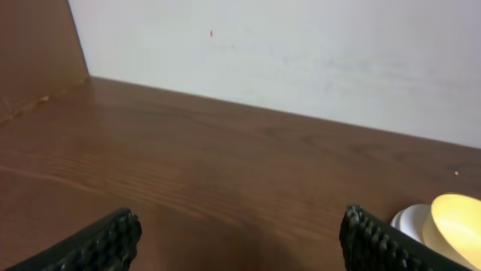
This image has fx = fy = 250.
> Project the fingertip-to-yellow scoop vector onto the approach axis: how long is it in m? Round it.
0.18 metres
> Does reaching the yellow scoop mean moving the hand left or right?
right
